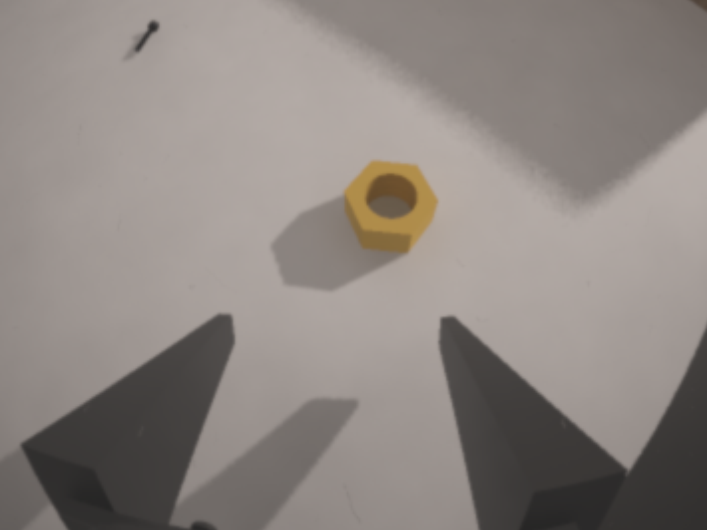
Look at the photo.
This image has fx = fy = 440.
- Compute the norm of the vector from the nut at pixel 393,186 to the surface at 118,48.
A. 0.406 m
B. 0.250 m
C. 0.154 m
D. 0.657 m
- B
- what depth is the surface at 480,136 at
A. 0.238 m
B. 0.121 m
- A
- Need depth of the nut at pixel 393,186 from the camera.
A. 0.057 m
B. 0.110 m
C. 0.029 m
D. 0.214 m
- D
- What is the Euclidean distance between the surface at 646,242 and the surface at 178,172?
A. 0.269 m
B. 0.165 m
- A
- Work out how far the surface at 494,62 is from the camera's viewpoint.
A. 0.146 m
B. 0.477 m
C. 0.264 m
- C
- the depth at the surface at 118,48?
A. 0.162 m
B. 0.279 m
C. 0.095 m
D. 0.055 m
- B
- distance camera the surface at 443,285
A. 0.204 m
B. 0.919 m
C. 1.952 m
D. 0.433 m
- A
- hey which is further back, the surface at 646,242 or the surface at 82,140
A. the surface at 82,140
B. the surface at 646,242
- A
